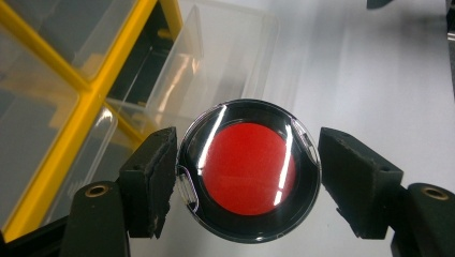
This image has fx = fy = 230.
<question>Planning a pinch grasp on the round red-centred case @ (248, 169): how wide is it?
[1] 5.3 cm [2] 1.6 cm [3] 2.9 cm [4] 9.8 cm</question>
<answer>[1]</answer>
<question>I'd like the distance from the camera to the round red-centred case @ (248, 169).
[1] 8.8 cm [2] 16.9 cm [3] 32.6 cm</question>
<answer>[1]</answer>
